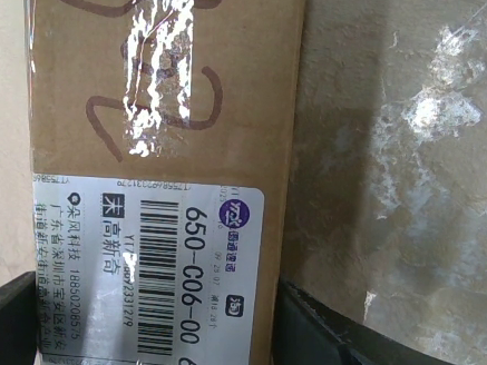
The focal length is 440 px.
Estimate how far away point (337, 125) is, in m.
0.162
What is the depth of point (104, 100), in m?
0.114
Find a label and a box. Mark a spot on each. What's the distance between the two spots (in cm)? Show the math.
Label: pixel (148, 263), depth ≈ 12.3 cm
Box: pixel (164, 43), depth ≈ 11.0 cm
Offset in the image plane ≈ 5.7 cm
Depth offset = 12.3 - 11.0 = 1.3 cm
Distance = sqrt(offset in the image plane^2 + depth offset^2) = sqrt(5.7^2 + 1.3^2) = 5.8 cm
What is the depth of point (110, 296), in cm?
12.6
